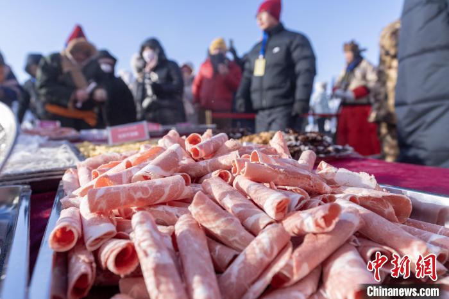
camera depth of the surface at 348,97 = 3.28 metres.
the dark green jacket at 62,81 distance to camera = 3.47 metres.
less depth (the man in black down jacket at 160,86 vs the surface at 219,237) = The surface at 219,237.
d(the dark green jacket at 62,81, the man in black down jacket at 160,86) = 0.90 metres.
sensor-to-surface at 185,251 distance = 1.07 metres.
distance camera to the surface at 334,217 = 1.09 metres.
